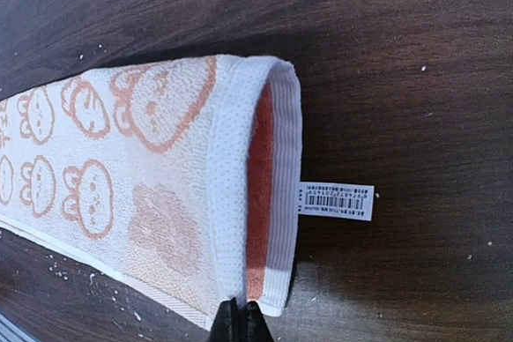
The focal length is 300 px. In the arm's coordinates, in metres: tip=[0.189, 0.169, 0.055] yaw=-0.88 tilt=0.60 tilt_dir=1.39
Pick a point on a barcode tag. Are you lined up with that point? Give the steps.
Barcode tag: at (325, 199)
Where the gripper would land if lowered vertically: (278, 271)
Gap right in the picture ≈ 0.021 m
Gap up in the picture ≈ 0.035 m
Picture right, in the arm's axes = (cos(yaw), sin(yaw)) = (cos(-0.88), sin(-0.88)) = (0.637, -0.771)
Picture up, in the arm's axes = (-sin(yaw), cos(yaw)) = (0.771, 0.637)
Move = gap right × picture right + gap up × picture up = 0.021 × (0.637, -0.771) + 0.035 × (0.771, 0.637) = (0.040, 0.006) m
Goal = tip + move = (0.189, 0.169) + (0.040, 0.006) = (0.229, 0.175) m
Distance to move = √(0.040² + 0.006²) = 0.040 m
Lined up (within 0.02 m)? 0.040 ≥ 0.02, so no
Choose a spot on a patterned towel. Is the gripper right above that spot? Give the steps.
Patterned towel: at (153, 173)
Where the gripper would land if lowered vertically: (278, 271)
Gap right in the picture ≈ -0.061 m
Gap up in the picture ≈ 0.047 m
Picture right, in the arm's axes = (cos(yaw), sin(yaw)) = (cos(-0.88), sin(-0.88)) = (0.637, -0.771)
Picture up, in the arm's axes = (-sin(yaw), cos(yaw)) = (0.771, 0.637)
Move = gap right × picture right + gap up × picture up = -0.061 × (0.637, -0.771) + 0.047 × (0.771, 0.637) = (-0.003, 0.077) m
Goal = tip + move = (0.189, 0.169) + (-0.003, 0.077) = (0.186, 0.246) m
Distance to move = √((-0.003)² + 0.077²) = 0.077 m
Lined up (within 0.02 m)? 0.077 ≥ 0.02, so no
